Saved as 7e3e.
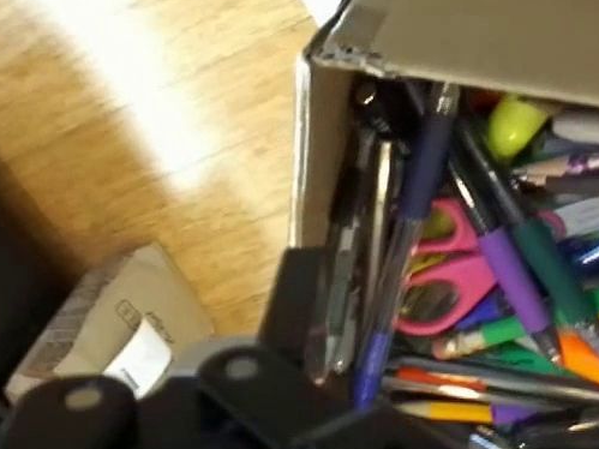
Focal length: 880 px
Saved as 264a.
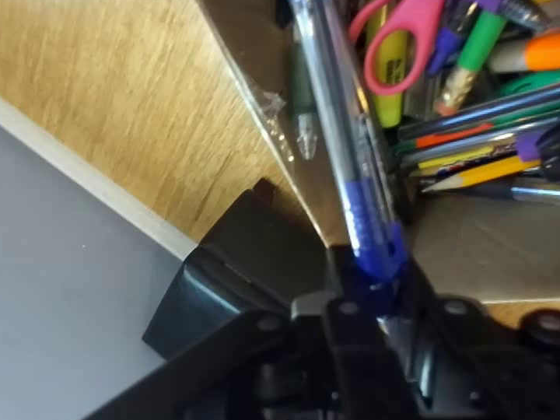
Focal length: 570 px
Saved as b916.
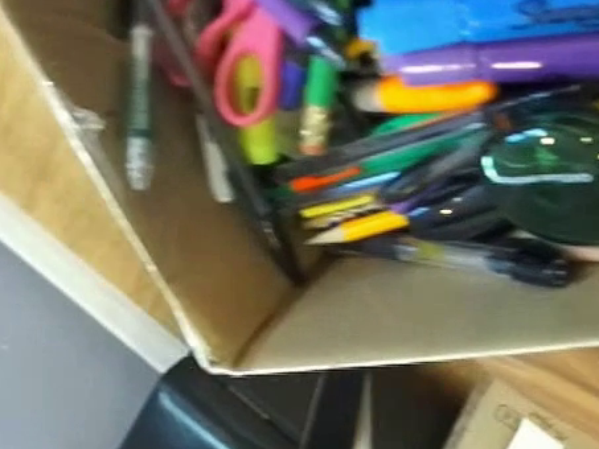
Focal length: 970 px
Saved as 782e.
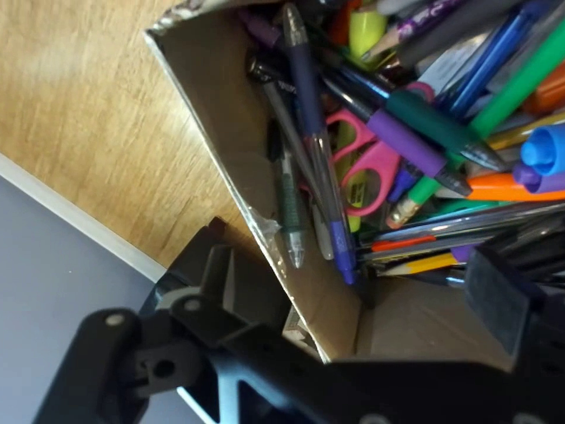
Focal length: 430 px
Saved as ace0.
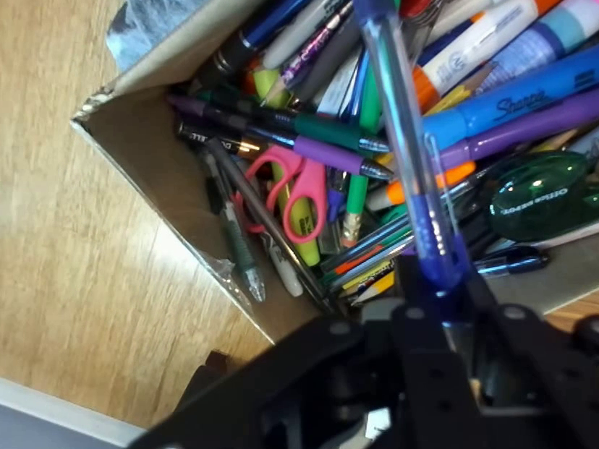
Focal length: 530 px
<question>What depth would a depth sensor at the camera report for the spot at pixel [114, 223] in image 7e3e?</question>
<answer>around 1.65m</answer>
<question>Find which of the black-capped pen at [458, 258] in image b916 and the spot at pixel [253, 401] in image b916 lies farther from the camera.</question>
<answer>the spot at pixel [253, 401] in image b916</answer>
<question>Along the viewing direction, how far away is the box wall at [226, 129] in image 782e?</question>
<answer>around 0.19m</answer>
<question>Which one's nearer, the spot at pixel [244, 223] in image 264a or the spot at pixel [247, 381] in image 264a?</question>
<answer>the spot at pixel [247, 381] in image 264a</answer>
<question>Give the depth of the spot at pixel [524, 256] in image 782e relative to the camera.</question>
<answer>around 0.22m</answer>
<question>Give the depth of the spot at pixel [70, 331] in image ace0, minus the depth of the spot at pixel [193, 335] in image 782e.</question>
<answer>1.63m</answer>
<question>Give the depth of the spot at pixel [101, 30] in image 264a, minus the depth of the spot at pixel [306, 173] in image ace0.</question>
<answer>1.34m</answer>
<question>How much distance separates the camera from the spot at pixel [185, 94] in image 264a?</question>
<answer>around 1.64m</answer>
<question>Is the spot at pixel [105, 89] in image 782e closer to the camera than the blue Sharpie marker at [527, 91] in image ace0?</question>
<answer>no</answer>
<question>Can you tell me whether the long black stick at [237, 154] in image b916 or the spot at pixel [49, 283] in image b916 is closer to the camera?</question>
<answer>the long black stick at [237, 154] in image b916</answer>
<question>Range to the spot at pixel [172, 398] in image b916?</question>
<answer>around 1.47m</answer>
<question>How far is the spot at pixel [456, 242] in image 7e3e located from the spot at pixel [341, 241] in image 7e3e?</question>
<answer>around 0.04m</answer>
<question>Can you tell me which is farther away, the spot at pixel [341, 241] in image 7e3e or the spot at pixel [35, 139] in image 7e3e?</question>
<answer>the spot at pixel [35, 139] in image 7e3e</answer>
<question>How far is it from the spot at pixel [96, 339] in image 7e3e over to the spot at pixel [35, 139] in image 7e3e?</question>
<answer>around 0.41m</answer>
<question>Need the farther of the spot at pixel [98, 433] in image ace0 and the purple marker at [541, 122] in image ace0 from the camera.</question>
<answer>the spot at pixel [98, 433] in image ace0</answer>
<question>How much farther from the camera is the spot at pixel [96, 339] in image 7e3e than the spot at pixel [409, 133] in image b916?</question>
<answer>1.07m</answer>
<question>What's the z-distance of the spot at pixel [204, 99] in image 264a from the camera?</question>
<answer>around 1.62m</answer>
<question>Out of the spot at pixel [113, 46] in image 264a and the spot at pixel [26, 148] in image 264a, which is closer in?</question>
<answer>the spot at pixel [113, 46] in image 264a</answer>
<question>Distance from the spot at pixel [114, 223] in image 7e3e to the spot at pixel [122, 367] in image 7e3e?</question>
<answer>around 0.32m</answer>
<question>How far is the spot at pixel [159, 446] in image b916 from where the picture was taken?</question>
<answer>around 1.55m</answer>
